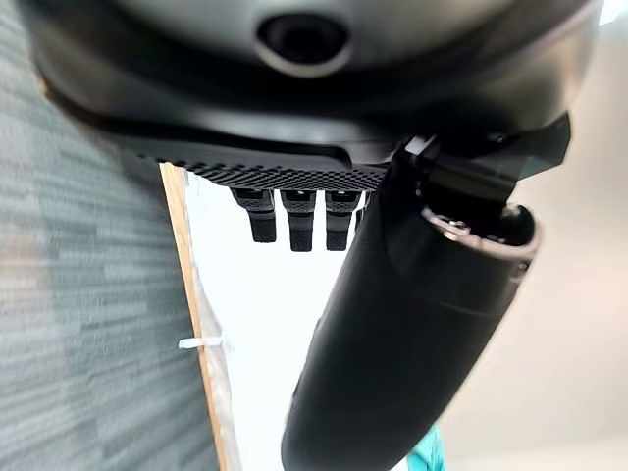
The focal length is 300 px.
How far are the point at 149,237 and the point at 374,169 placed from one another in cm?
95.4

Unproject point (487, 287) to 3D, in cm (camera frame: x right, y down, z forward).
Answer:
(3.0, 0.8, 5.6)

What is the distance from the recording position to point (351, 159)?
0.062 meters

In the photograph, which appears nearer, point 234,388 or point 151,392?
point 234,388

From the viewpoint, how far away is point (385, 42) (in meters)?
0.042

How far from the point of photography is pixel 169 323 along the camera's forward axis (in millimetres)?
849

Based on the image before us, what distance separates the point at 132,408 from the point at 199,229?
0.479 metres

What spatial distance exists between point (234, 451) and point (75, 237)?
1.898 ft

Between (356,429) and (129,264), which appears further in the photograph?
(129,264)

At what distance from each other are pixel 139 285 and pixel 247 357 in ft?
1.531

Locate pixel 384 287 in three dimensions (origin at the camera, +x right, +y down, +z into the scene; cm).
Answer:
(1.1, 0.8, 6.1)

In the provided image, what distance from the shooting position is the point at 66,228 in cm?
66.4

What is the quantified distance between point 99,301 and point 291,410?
791 millimetres

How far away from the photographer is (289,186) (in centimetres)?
9.3

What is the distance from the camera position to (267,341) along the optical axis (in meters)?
0.507

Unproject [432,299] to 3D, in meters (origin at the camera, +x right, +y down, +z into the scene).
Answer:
(0.020, 0.010, 0.058)

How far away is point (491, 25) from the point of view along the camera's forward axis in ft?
0.137

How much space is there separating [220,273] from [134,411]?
45.5 cm

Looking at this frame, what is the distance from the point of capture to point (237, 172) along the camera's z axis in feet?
0.246

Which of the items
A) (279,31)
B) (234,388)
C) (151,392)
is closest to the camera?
(279,31)

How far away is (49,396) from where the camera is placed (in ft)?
1.806

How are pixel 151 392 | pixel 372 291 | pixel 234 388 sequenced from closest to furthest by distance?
1. pixel 372 291
2. pixel 234 388
3. pixel 151 392

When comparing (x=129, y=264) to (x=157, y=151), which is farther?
(x=129, y=264)
